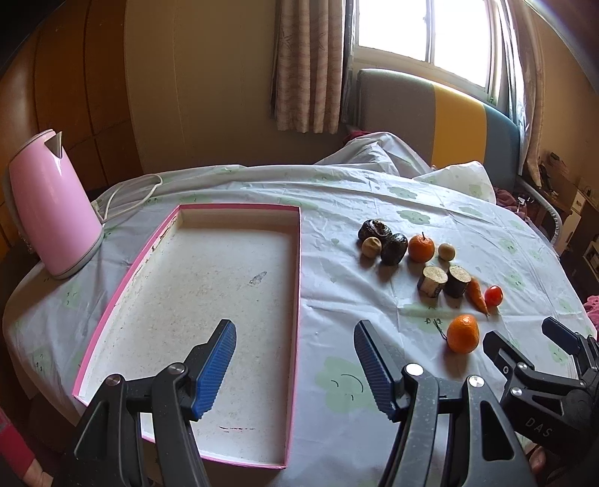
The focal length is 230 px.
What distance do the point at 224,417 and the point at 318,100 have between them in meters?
1.136

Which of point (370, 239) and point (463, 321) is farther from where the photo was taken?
point (370, 239)

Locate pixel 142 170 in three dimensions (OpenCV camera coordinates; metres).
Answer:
(-1.165, -0.699, 1.380)

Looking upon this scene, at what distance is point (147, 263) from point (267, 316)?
166 millimetres

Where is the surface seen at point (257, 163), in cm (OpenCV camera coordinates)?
(-23.1, -60.0, 131.4)

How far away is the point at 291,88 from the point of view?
862 millimetres

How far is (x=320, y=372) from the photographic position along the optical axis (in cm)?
17.7

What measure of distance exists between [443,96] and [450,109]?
3.07 inches

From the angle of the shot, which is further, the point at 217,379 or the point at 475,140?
the point at 475,140

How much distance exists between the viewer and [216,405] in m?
0.148

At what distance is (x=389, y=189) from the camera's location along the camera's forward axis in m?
0.438

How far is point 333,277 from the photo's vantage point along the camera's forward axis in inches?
10.27

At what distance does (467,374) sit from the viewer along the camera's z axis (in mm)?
161

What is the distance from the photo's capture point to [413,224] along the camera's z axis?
351mm

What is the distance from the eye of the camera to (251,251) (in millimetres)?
283

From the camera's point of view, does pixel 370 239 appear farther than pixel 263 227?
No

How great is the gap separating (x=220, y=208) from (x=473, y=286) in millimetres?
365
